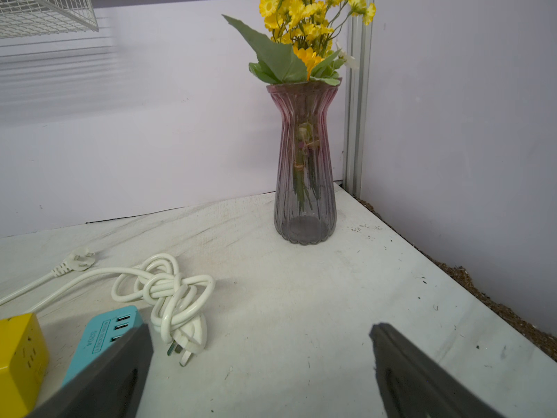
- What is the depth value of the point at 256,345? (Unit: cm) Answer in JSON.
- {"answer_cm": 23.5}
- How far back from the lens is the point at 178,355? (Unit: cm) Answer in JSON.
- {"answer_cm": 22.6}
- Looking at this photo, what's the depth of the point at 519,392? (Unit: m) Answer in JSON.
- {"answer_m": 0.201}
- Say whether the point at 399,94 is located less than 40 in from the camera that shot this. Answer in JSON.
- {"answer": true}
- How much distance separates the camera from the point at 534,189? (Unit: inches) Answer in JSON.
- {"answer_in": 9.5}
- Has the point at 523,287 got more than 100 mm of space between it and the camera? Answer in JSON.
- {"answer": true}
